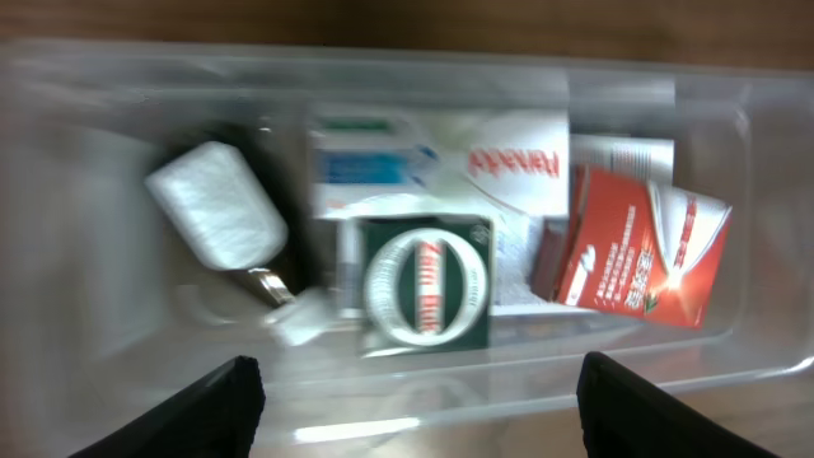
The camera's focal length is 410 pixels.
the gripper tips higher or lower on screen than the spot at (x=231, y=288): Lower.
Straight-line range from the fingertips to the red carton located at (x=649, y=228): 16.5 cm.
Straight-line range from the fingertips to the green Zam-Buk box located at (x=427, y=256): 10.0 cm.
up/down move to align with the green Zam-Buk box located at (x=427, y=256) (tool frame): Down by 2.4 cm.
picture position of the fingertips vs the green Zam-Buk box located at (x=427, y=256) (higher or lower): Lower.
